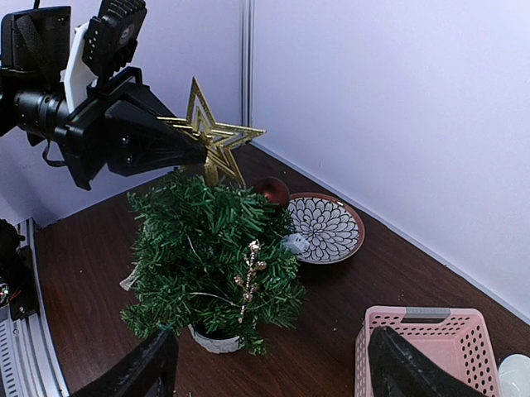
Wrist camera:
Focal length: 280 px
### How far into the scene is the gold star at 221,138, counting from the camera?
About 193 millimeters.

### How far into the scene is the dark red bauble at 269,186, counting from the camera?
About 317 millimeters.

### Up or down in my own frame, to aim at the gold star at 221,138?
Up.

### Relative to the gripper, how far over to the left or right is the dark red bauble at 269,186?
2 millimeters left.

### left or right to line up w/ the gold star at 221,138?
Left.

